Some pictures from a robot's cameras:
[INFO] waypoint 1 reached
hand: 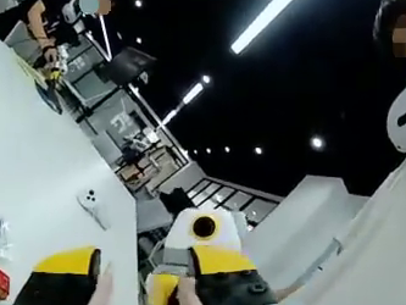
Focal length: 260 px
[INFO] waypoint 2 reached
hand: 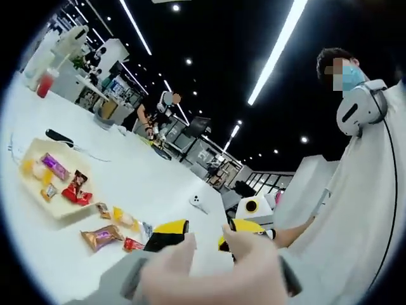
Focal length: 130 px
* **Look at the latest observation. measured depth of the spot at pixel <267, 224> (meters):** 0.22
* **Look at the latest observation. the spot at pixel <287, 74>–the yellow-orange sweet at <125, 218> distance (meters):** 2.63
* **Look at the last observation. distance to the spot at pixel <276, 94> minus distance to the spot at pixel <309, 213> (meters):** 0.67
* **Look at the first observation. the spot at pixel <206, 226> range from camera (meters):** 0.26
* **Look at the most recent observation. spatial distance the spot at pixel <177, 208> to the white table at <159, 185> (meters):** 0.16
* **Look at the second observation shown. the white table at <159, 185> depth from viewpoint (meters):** 0.61
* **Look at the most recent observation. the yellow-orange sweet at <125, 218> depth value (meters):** 0.23
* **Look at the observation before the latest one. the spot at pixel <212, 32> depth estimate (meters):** 3.48
